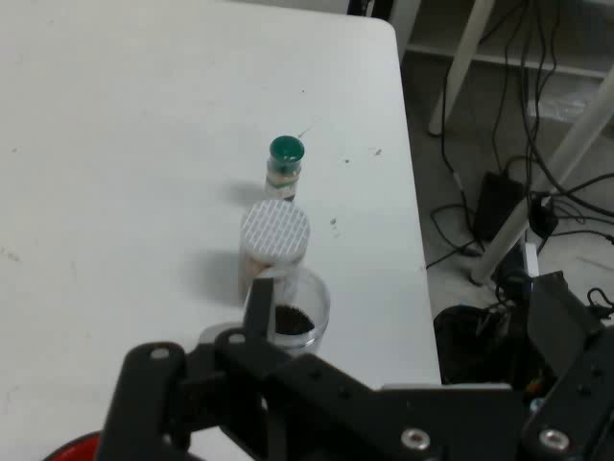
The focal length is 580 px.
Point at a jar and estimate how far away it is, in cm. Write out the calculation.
Location: (286, 149)
Opposite edges: (267, 164), (300, 170)
Apparent size = √((300 − 267)² + (170 − 164)²) = 34 px
Actual size ≈ 3.6 cm
Distance = focal length × actual size ÷ apparent size = 580 × 3.6 ÷ 34 = 61.4 cm
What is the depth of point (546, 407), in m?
0.10
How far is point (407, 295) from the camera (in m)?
0.64
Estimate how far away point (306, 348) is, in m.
0.42
